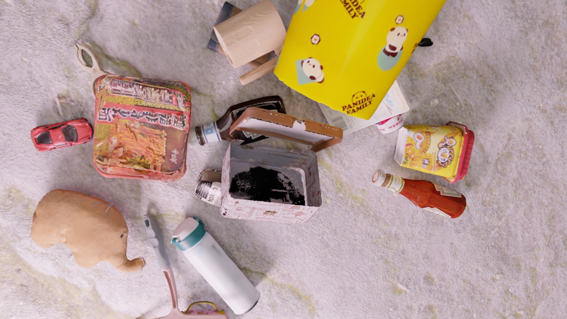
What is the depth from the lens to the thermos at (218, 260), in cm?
83.2
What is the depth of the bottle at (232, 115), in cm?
78.5
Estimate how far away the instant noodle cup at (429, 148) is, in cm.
81.8
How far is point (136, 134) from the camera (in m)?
0.707
